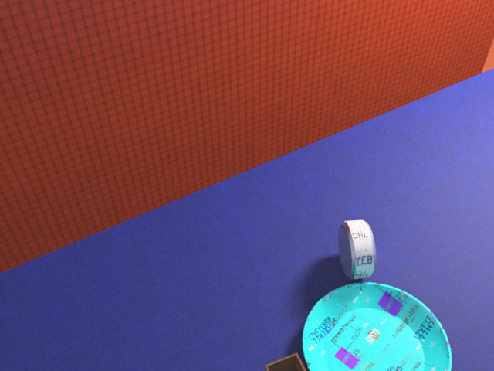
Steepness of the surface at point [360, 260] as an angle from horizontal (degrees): 58
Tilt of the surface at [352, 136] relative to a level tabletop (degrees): 0
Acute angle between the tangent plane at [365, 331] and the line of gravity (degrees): 90
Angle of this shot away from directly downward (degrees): 43
